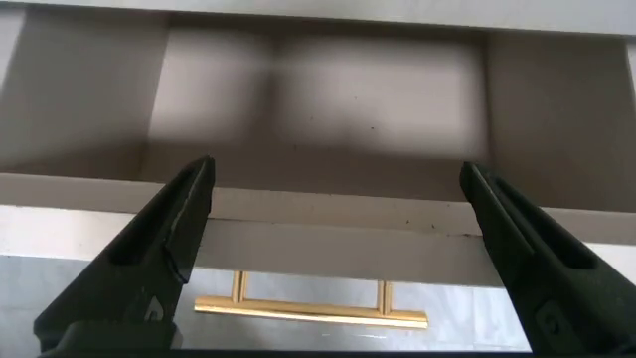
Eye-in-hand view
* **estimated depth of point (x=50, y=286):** 60.2 centimetres
